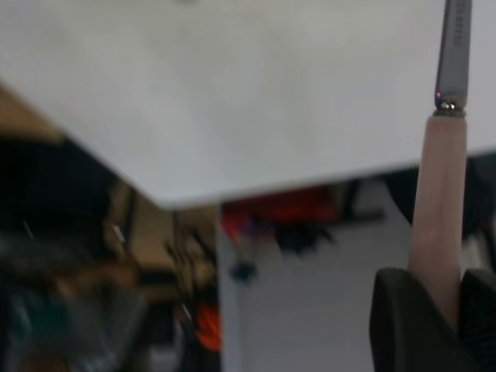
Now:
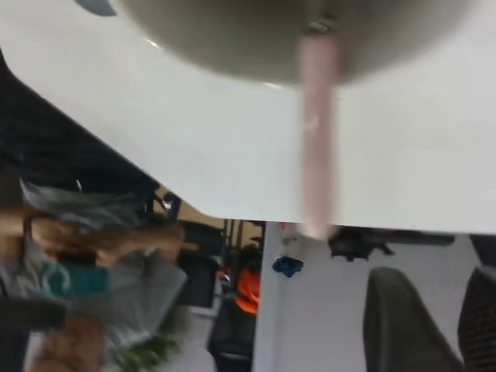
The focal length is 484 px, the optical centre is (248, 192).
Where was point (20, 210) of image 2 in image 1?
out of view
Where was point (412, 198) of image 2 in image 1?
[329, 135]
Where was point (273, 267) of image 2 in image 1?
[230, 276]
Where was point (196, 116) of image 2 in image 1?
[141, 76]
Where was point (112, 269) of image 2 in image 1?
[72, 306]
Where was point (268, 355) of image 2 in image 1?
[241, 361]
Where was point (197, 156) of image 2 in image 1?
[146, 124]
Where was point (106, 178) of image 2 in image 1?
[53, 214]
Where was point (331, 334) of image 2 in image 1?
[295, 326]
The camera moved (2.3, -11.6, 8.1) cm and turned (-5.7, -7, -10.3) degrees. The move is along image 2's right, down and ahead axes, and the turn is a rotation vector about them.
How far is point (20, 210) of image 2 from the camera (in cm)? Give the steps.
Match in image 1: out of view, so can't triangulate
Estimated depth ≈ 127.5 cm
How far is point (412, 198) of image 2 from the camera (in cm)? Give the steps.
Match in image 1: (329, 135)
Lens distortion: small
With the camera's turn undone = (329, 135) rotated by (5.7, 7, 10.3) degrees = (407, 105)
Disparity in y = 105 - 198 = -93 px
Pixels from centre = 105 - 192 = -87 px
Depth = (focal length · move down - pixels from centre · move ahead) / disparity = (484 · (-11.6) - (-87) · 8.1) / (-93) = (-5614.4 - (-704.7)) / (-93) = -4909.7 / (-93) = 52.8 cm
